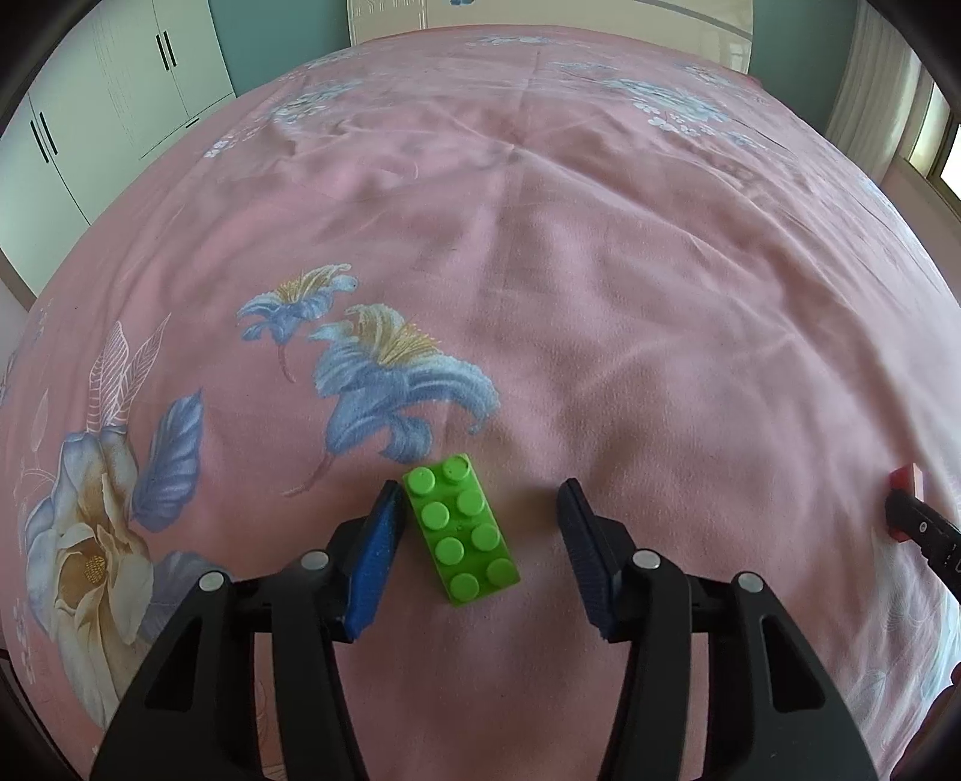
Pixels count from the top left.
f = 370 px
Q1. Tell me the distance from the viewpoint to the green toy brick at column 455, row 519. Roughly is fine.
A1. Its depth is about 4 inches.

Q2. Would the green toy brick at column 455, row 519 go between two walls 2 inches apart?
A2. yes

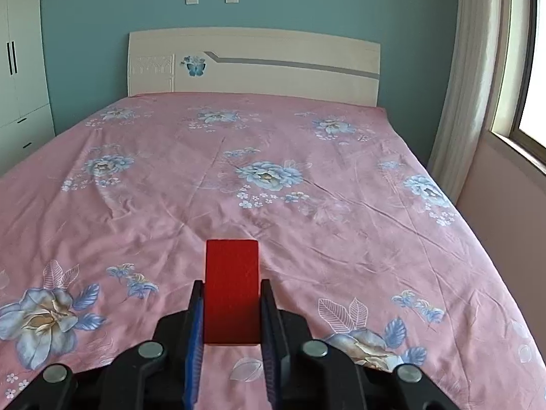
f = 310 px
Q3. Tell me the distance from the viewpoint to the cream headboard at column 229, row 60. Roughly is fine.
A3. Its depth is about 76 inches.

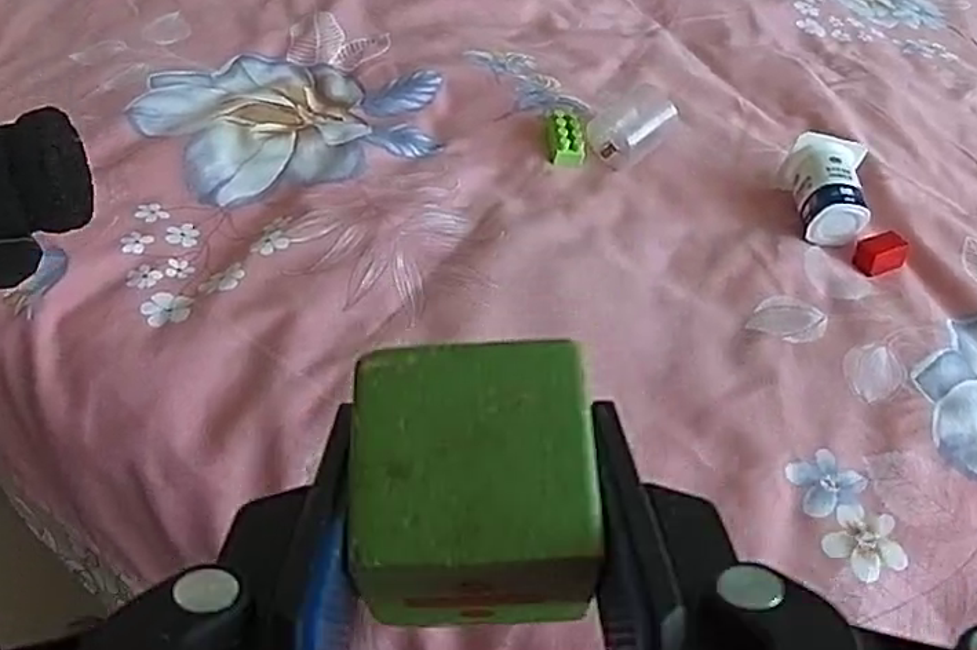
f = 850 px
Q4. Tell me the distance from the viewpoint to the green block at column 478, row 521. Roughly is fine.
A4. Its depth is about 4 inches.

